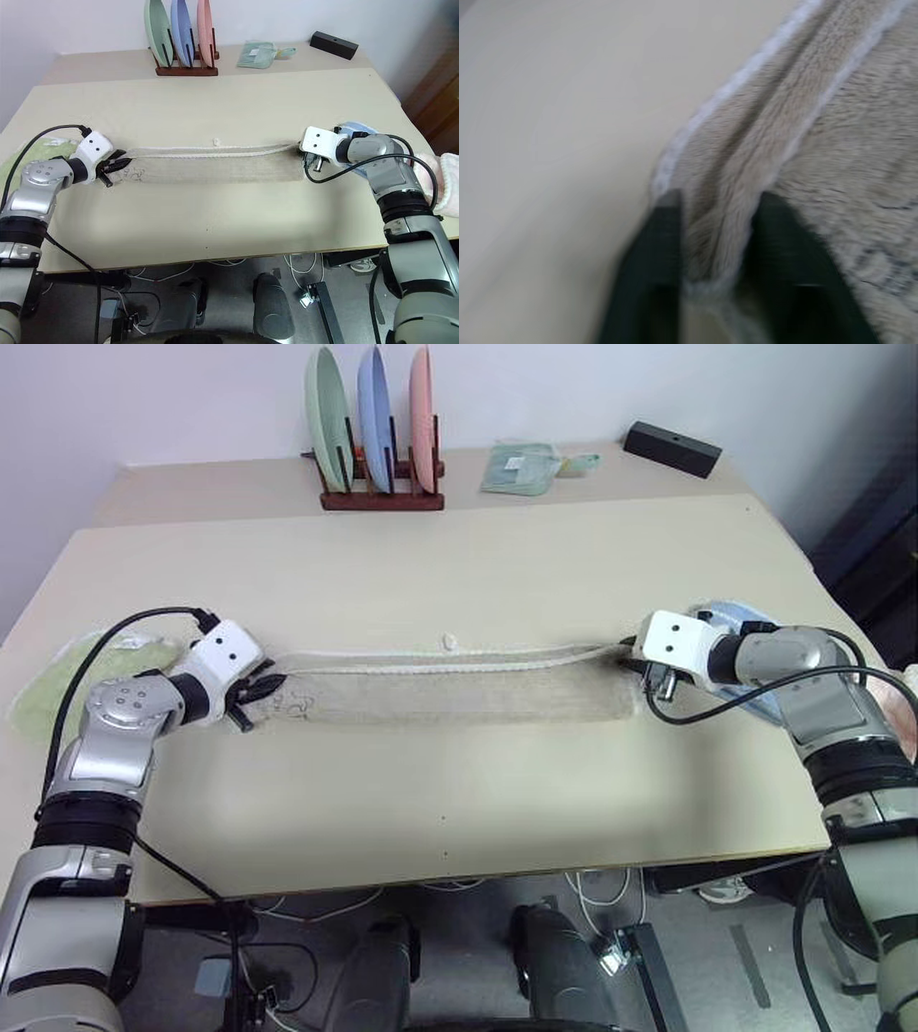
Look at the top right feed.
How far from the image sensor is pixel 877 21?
0.317 feet

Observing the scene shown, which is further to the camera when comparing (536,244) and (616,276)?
(536,244)

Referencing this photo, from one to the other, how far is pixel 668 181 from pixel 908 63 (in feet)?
0.300

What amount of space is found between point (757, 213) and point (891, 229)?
0.040 m

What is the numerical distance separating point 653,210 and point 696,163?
0.032 m

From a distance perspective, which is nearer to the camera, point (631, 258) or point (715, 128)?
point (631, 258)

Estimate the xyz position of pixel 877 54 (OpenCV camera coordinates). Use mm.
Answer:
(65, -41, 96)

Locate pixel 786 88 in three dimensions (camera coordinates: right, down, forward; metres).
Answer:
(0.034, -0.030, 0.098)

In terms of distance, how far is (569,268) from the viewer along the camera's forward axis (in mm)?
121

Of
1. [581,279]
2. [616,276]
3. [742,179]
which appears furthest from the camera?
[581,279]

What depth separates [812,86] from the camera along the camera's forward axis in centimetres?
9.6

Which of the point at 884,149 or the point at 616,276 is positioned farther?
the point at 884,149

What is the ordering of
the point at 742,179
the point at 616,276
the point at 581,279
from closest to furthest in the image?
the point at 616,276, the point at 742,179, the point at 581,279

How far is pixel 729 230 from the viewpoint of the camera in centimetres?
7.7

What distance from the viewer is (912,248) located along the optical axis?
0.075 metres

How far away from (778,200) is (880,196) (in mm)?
32

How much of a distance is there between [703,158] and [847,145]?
47 millimetres

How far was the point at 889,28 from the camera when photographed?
0.096 meters

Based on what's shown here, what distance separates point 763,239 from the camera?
66 millimetres

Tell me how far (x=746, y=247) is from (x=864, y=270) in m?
0.033

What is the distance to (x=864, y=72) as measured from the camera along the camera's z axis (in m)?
0.096

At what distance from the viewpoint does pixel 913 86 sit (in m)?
0.091

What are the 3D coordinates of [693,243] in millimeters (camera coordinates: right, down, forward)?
(1, 19, 77)
